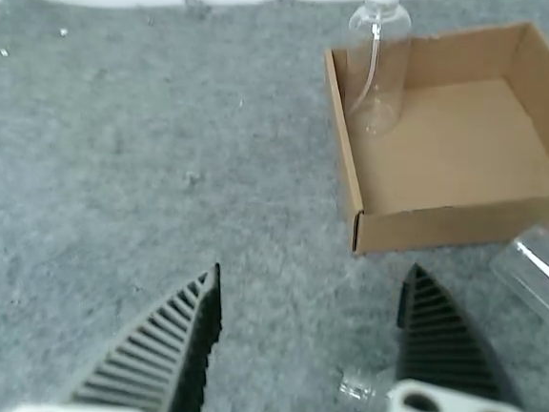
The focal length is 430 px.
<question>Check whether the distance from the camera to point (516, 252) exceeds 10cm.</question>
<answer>yes</answer>
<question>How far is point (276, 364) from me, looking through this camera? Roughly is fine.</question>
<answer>24cm</answer>
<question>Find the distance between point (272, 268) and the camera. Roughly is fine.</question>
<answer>27cm</answer>
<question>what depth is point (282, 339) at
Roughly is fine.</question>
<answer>25cm</answer>
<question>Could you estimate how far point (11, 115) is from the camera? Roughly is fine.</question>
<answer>38cm</answer>
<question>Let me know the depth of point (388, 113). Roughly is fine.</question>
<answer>33cm</answer>
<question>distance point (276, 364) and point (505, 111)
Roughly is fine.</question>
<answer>26cm</answer>
